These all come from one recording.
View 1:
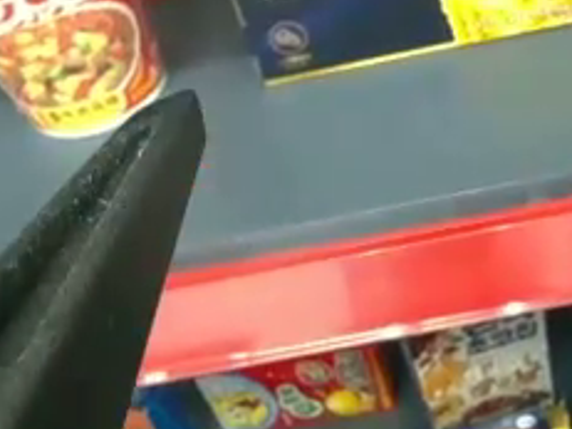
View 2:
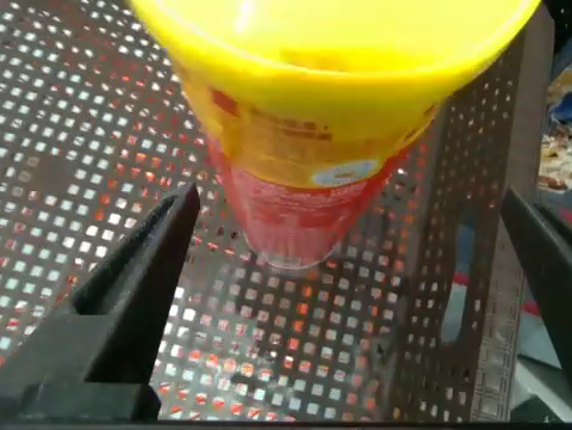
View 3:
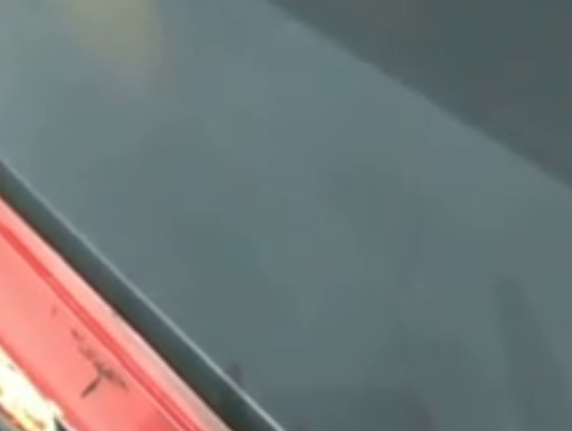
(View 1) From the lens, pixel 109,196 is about 103 millimetres away.
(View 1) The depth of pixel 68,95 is 361 millimetres.
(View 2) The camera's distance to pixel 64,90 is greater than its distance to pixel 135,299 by 223 millimetres.
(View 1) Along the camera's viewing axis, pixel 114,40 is 353 millimetres out.
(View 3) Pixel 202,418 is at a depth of 244 millimetres.
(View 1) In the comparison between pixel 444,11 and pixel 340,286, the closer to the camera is pixel 340,286.
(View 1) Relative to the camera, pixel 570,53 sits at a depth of 334 millimetres.
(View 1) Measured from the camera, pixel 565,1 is 340 millimetres away.
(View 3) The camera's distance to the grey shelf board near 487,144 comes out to 299 millimetres.
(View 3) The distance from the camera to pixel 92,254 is 272 millimetres.
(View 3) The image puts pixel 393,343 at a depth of 252 millimetres.
